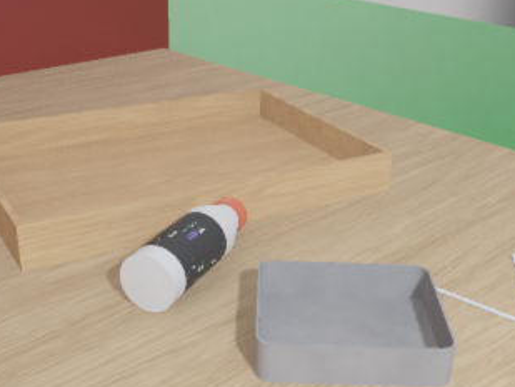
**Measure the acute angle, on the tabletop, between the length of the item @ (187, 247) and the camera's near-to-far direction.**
24 degrees.

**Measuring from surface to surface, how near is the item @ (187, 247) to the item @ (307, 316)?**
4.0 cm.

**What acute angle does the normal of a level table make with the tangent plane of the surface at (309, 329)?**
90 degrees.

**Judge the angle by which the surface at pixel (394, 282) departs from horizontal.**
90 degrees.

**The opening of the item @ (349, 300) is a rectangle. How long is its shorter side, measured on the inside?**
10.3 cm.

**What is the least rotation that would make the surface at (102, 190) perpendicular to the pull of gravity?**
0 degrees.

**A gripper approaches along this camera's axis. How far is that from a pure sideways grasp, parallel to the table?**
23 degrees.

